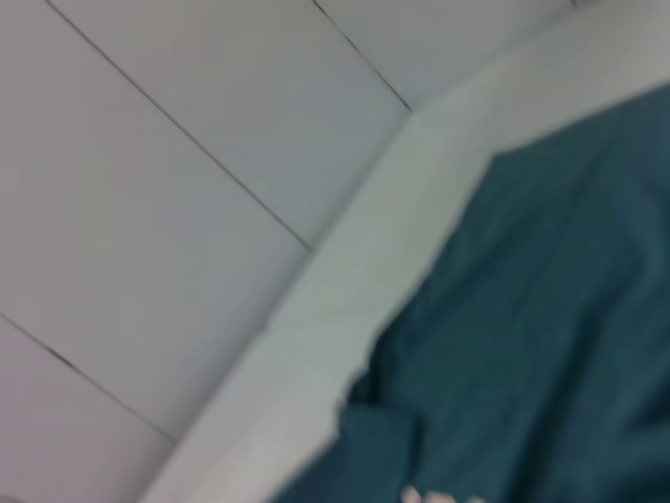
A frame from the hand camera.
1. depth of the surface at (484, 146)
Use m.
Maybe 0.88 metres.
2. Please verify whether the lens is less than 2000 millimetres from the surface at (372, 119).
Yes
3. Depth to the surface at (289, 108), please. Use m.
Roughly 1.15 metres.
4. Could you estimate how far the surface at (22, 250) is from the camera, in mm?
Close to 892 millimetres.
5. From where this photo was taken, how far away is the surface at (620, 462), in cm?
32 centimetres or so.
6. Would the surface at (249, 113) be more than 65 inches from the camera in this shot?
No
